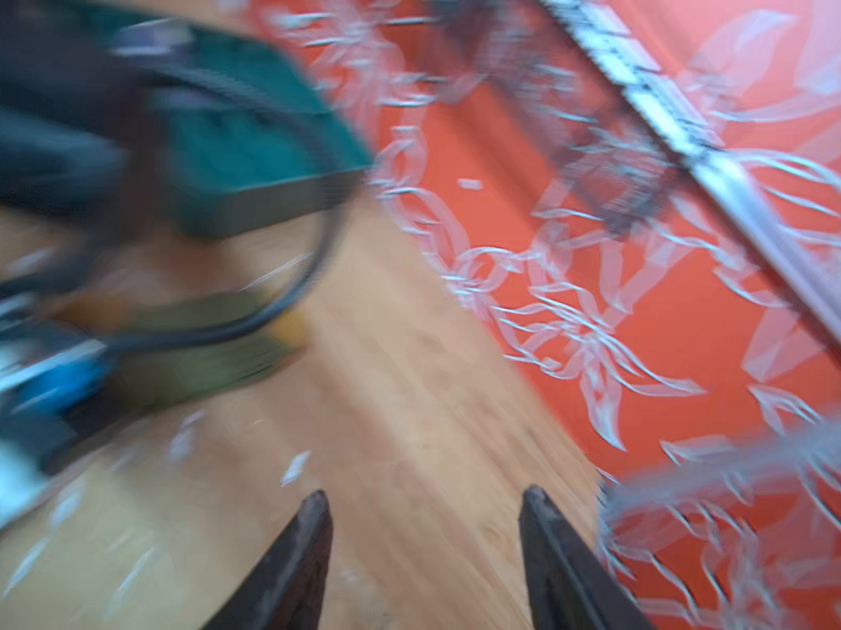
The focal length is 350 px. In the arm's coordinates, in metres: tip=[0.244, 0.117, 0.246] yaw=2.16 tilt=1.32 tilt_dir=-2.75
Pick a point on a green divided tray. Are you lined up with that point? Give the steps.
Green divided tray: pixel (245, 202)
Going straight down, the gripper lands at: (200, 610)
Offset right in the picture ≈ -0.095 m, after correcting for the viewing angle (in raw pixels, the point is right of the landing spot)
Offset up in the picture ≈ 0.297 m
Picture right, in the arm's axes = (cos(yaw), sin(yaw)) = (cos(2.16), sin(2.16)) = (-0.556, 0.831)
Picture up, in the arm's axes = (-sin(yaw), cos(yaw)) = (-0.831, -0.556)
Move = offset right × picture right + offset up × picture up = -0.095 × (-0.556, 0.831) + 0.297 × (-0.831, -0.556) = (-0.194, -0.244) m
Target = tip + move = (0.244, 0.117) + (-0.194, -0.244) = (0.050, -0.127) m
Length of the move = √((-0.194)² + (-0.244)²) = 0.312 m
Lined up (within 0.02 m)? 0.312 ≥ 0.02, so no
